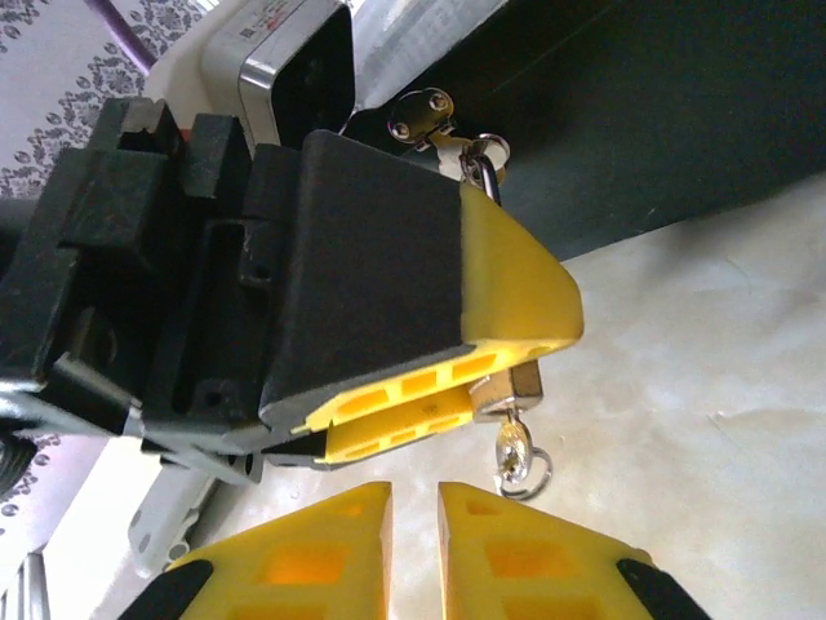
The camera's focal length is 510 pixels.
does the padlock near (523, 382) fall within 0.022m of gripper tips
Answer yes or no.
No
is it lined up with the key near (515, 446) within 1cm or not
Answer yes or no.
No
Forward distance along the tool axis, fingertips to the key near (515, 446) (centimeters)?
2.3
